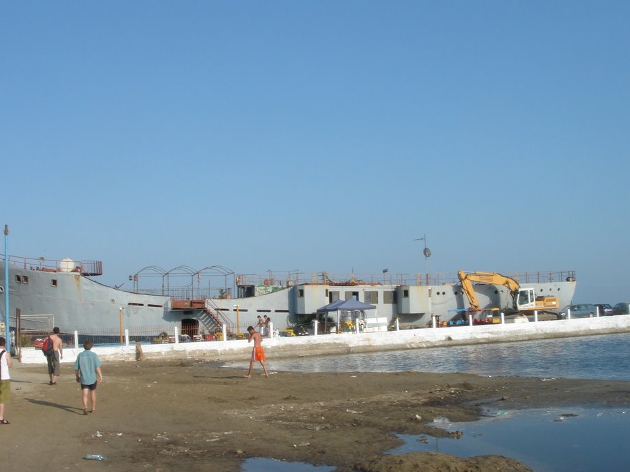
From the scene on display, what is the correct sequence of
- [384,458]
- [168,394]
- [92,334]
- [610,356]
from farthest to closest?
1. [92,334]
2. [610,356]
3. [168,394]
4. [384,458]

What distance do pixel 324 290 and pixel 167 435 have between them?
33.0m

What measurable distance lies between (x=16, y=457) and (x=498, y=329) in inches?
1372

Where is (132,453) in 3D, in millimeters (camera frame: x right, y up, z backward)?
(-2659, -3174, -9755)

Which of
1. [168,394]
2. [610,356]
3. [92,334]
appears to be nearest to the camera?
[168,394]

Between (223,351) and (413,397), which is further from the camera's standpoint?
(223,351)

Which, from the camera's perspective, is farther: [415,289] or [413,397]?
[415,289]

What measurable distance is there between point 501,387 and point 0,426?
12396 mm

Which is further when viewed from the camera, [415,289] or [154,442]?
[415,289]

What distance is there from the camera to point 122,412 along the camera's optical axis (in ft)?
43.2

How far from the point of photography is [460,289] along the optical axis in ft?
163

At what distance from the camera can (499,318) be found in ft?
152

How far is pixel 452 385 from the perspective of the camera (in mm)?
18261

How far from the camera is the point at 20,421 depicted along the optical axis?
38.0 feet

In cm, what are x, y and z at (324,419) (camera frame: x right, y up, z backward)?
(18, -352, -1287)

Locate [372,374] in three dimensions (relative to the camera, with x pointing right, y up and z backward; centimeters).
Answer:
(184, -447, -2168)

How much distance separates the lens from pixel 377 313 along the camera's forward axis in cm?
4662

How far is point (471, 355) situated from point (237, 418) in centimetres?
2084

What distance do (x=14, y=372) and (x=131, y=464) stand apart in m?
14.6

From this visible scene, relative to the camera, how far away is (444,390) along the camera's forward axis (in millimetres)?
17331

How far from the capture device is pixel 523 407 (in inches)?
578

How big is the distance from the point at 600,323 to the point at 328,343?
21.0 meters

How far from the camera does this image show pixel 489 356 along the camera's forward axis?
3053cm
